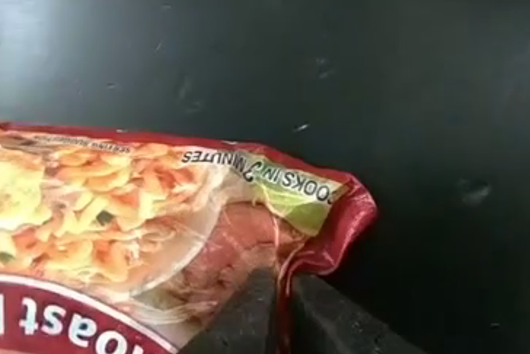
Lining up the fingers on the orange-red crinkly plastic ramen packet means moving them 0.05 metres left and 0.01 metres up.
